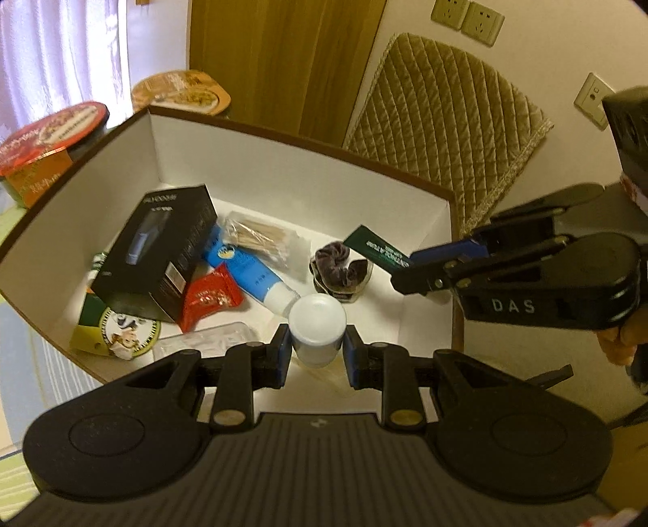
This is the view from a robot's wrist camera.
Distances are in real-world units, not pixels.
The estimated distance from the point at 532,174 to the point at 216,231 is 64 centimetres.
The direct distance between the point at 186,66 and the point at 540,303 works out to 61 centimetres.
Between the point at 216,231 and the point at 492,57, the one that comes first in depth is the point at 216,231.
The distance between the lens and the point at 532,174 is 53 centimetres.
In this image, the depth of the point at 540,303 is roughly 10 centimetres.
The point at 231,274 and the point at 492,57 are 67 centimetres apart.
